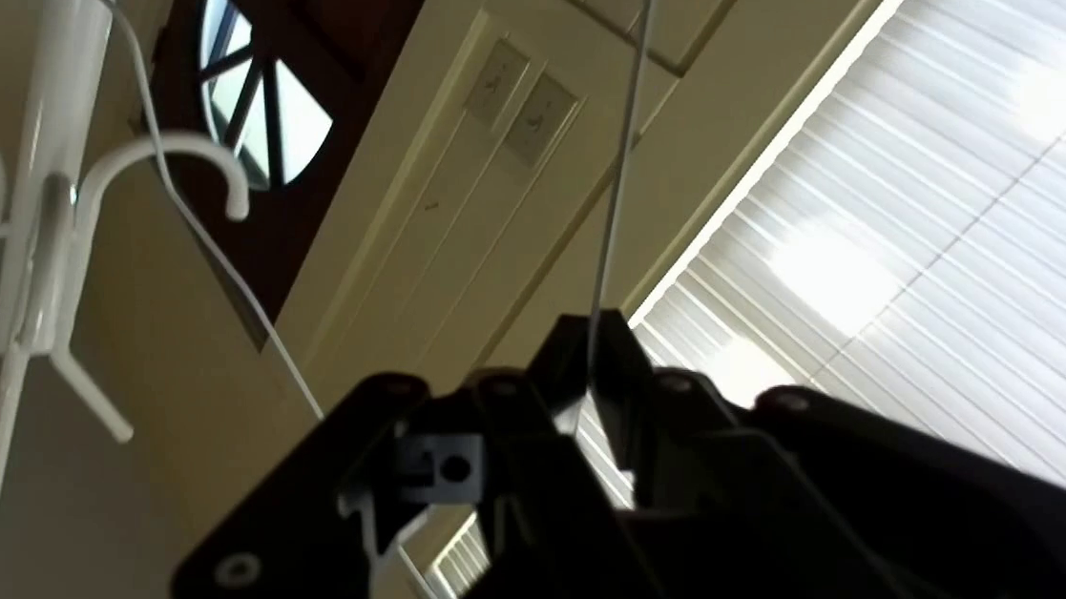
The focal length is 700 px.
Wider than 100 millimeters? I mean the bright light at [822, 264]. No
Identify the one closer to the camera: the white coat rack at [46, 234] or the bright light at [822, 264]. The white coat rack
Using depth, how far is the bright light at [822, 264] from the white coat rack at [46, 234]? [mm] Around 697 millimeters
